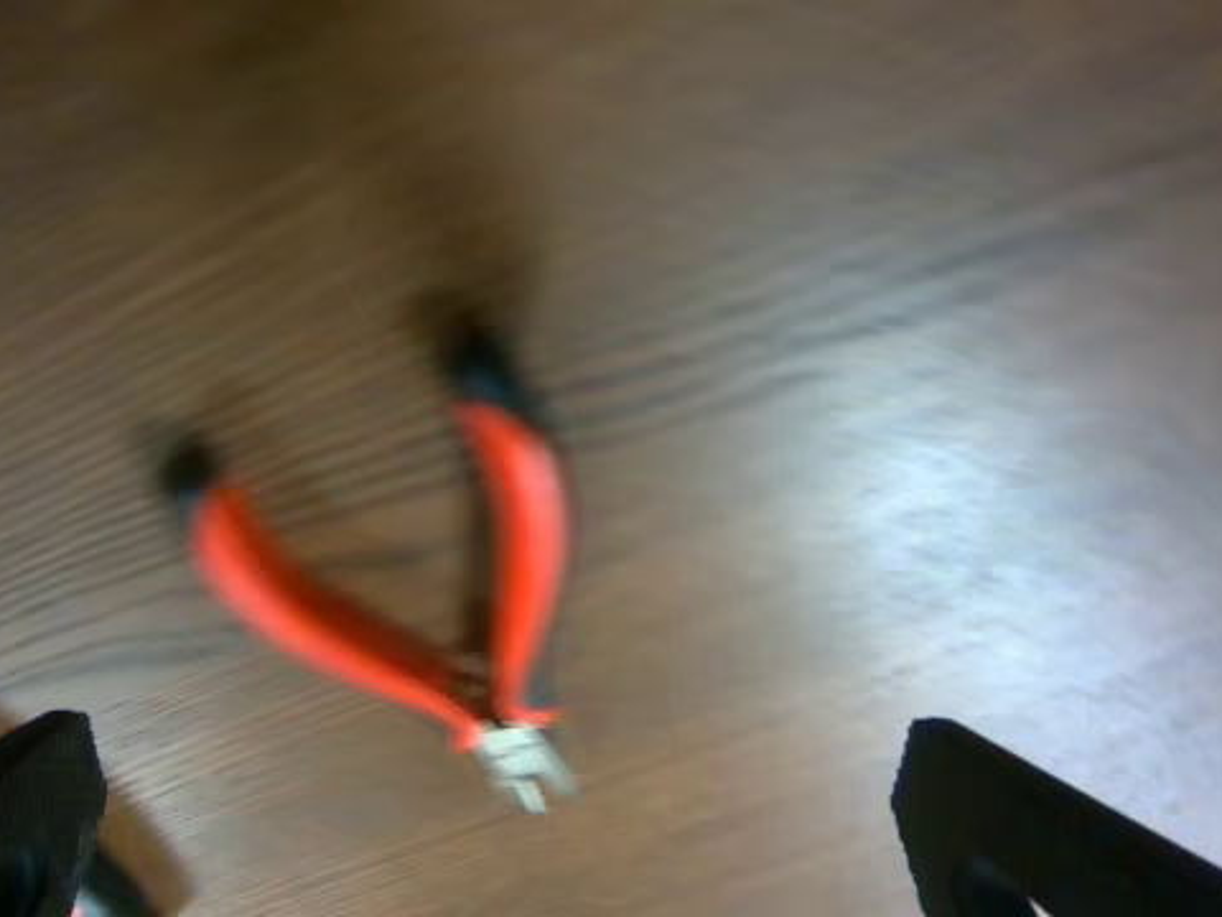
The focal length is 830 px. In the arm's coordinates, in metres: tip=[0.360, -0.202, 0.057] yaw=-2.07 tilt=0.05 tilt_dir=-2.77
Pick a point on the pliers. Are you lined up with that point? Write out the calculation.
Pliers: at (495, 709)
Where the gripper would land: (484, 484)
Error right in the image: about 0.002 m
Error up in the image: about -0.049 m
Image right, in the arm's axes = (cos(yaw), sin(yaw)) = (cos(-2.07), sin(-2.07)) = (-0.479, -0.878)
Image up, in the arm's axes = (-sin(yaw), cos(yaw)) = (0.878, -0.479)
Move = error right * image right + error up * image up = 0.002 * (-0.479, -0.878) + (-0.049) * (0.878, -0.479) = (-0.044, 0.022) m
New position = tip + move = (0.360, -0.202) + (-0.044, 0.022) = (0.316, -0.180) m
Length of the move = sqrt((-0.044)^2 + 0.022^2) = 0.049 m
Lined up (within 0.02 m)? 0.049 >= 0.02, so no
